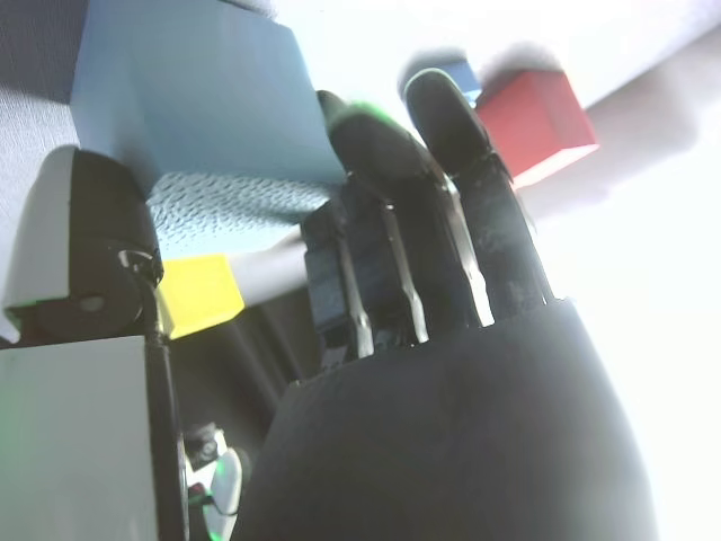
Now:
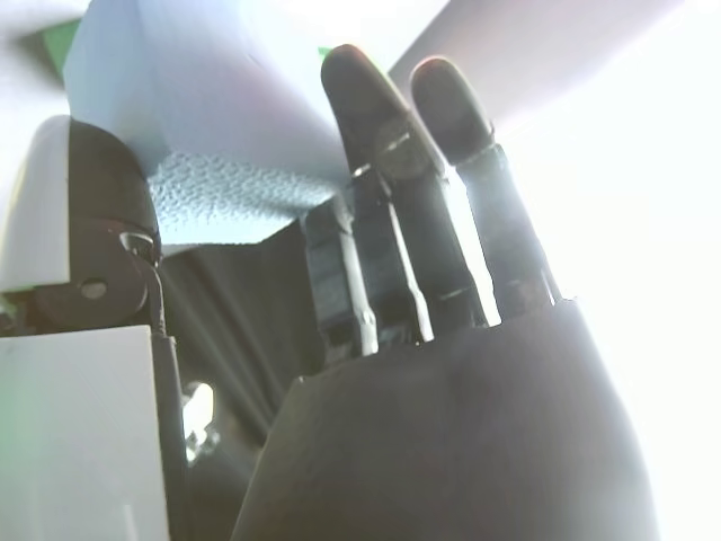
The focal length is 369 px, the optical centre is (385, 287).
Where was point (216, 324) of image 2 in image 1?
[279, 368]
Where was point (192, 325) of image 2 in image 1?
[258, 368]
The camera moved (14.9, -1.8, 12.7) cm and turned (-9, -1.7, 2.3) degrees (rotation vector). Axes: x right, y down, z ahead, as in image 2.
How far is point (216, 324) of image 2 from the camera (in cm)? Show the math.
In image 1: (279, 368)
Lens distortion: small
Without the rotation = (279, 368) rotated by (9, 1.7, -2.3) degrees = (295, 312)
Parallax in x = 295 - 216 = 79 px
Pixels from centre = 295 - 385 = -90 px
Depth = (focal length × move right - pixels from centre × move ahead) / parallax = (369 × 14.9 - (-90) × 12.7) / 79 = (5498.1 - (-1143)) / 79 = 6641.1 / 79 = 84.1 cm
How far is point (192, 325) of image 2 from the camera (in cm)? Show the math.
In image 1: (258, 368)
Lens distortion: small
Without the rotation = (258, 368) rotated by (9, 1.7, -2.3) degrees = (275, 313)
Parallax in x = 275 - 192 = 83 px
Pixels from centre = 275 - 385 = -110 px
Depth = (focal length × move right - pixels from centre × move ahead) / parallax = (369 × 14.9 - (-110) × 12.7) / 83 = (5498.1 - (-1397)) / 83 = 6895.1 / 83 = 83.1 cm
